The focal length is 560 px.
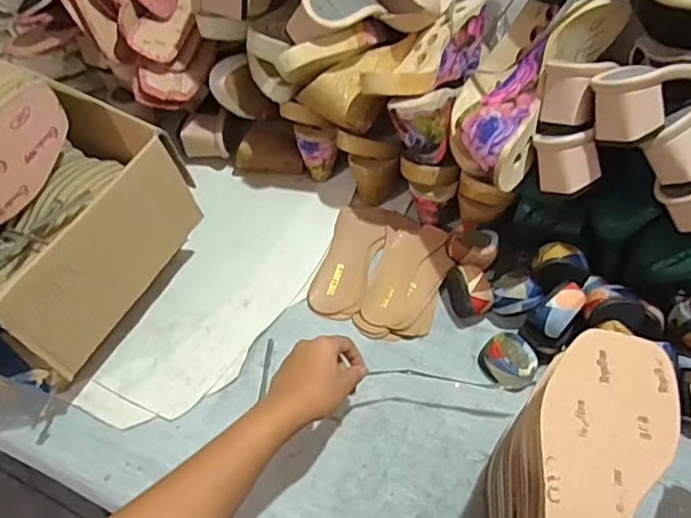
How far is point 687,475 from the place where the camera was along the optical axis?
0.581m

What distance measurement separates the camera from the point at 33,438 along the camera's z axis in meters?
0.566

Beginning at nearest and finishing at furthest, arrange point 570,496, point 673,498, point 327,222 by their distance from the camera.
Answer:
1. point 570,496
2. point 673,498
3. point 327,222

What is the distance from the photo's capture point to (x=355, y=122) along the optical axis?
2.207ft

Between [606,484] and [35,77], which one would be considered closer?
[606,484]

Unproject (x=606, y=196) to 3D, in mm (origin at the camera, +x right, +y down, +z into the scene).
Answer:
(295, -71, 634)

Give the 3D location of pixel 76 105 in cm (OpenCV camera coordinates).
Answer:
(-28.1, -16.1, 59.0)

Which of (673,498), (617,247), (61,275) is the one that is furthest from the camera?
(617,247)

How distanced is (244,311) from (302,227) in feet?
0.469

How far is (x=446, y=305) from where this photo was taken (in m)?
0.691

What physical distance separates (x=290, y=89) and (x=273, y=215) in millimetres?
167

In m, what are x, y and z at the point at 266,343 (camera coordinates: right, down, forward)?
(-0.090, 0.097, 0.643)

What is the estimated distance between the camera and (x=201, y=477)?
38.5 cm

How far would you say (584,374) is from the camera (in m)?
0.395

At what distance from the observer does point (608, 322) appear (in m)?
0.596

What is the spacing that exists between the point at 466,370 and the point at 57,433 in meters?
0.444

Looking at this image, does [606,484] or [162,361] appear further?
[162,361]

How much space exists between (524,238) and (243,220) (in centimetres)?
36.3

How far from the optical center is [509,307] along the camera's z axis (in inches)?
25.98

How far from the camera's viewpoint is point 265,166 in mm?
771

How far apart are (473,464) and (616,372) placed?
0.784ft

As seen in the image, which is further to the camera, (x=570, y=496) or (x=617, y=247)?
(x=617, y=247)

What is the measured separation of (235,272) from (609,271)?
0.452m
